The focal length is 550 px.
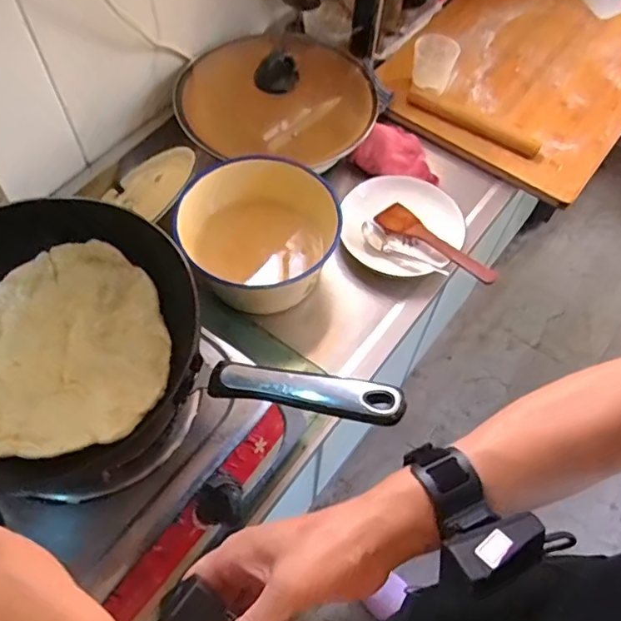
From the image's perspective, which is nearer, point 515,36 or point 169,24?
point 169,24

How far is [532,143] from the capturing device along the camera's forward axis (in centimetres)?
101.5

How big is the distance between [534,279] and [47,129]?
1716 millimetres

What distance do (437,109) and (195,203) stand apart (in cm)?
51.4

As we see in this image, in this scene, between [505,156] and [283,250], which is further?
[505,156]

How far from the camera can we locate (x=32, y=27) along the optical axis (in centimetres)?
72.0

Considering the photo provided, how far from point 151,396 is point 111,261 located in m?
0.17

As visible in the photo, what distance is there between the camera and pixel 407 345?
1.81 metres

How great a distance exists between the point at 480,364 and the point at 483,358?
0.069ft

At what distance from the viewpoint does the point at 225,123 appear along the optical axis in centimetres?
104.7

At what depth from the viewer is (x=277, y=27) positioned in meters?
1.11

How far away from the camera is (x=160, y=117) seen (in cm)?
97.4

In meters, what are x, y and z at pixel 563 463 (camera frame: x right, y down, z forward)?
(0.169, 0.102, 0.356)

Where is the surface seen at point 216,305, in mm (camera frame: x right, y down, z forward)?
(-138, -5, 823)

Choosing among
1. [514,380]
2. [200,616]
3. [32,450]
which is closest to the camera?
[200,616]

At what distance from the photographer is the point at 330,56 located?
0.97 m

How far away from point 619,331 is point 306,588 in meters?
2.04

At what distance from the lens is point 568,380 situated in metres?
0.37

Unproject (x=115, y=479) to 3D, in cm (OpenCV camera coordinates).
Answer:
(-21.5, 18.6, 59.7)

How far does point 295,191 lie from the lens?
82.3cm

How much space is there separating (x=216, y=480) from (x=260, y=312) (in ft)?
1.00

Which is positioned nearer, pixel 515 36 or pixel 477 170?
pixel 477 170

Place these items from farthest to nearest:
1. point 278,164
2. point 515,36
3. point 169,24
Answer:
point 515,36 > point 169,24 > point 278,164
